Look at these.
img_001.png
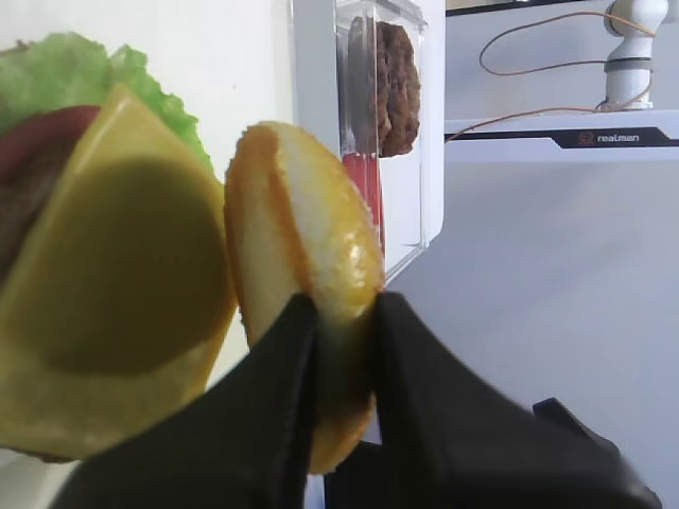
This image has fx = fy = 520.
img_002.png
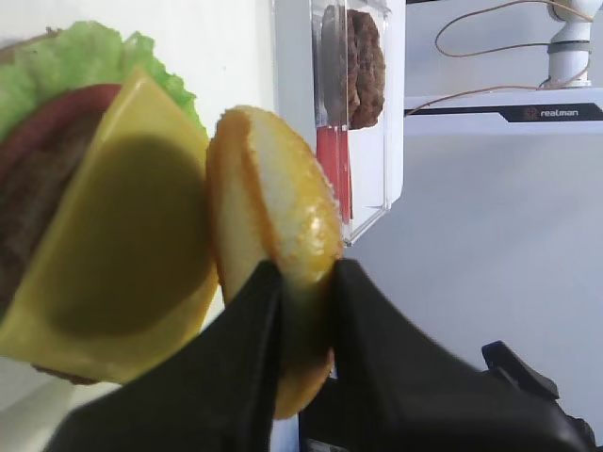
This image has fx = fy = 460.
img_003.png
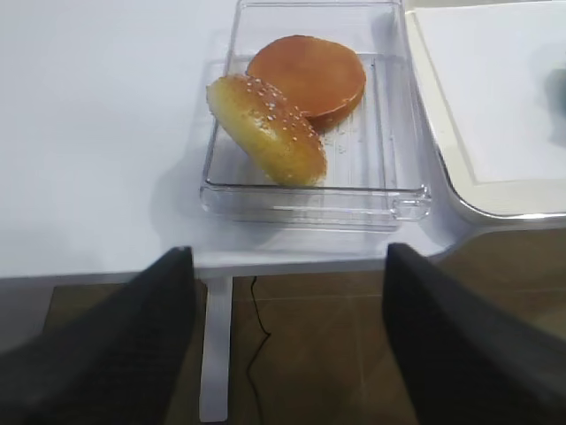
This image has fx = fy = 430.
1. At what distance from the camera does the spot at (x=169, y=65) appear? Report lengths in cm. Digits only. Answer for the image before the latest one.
23
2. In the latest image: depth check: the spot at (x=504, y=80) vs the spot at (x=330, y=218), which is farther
spot at (x=504, y=80)
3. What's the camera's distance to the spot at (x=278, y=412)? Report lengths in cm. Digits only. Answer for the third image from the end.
7
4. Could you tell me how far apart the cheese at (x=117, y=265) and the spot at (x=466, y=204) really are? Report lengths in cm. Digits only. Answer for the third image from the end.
185
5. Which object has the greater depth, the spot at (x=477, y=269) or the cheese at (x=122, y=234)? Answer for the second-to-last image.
spot at (x=477, y=269)
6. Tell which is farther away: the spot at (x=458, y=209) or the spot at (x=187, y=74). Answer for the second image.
spot at (x=458, y=209)
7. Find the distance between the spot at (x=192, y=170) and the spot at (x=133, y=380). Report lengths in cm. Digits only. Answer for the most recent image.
25
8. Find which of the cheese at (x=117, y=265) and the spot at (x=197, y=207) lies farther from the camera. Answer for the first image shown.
spot at (x=197, y=207)
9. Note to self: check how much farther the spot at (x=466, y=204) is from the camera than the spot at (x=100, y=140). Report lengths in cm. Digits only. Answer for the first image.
178
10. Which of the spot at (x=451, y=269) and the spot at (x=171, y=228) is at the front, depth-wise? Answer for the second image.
spot at (x=171, y=228)
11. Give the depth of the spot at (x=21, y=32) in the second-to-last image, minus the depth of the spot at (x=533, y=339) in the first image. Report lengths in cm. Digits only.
-174
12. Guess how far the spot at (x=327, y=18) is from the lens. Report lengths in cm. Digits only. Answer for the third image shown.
42
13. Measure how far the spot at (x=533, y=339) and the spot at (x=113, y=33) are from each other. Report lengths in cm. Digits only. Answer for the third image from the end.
193
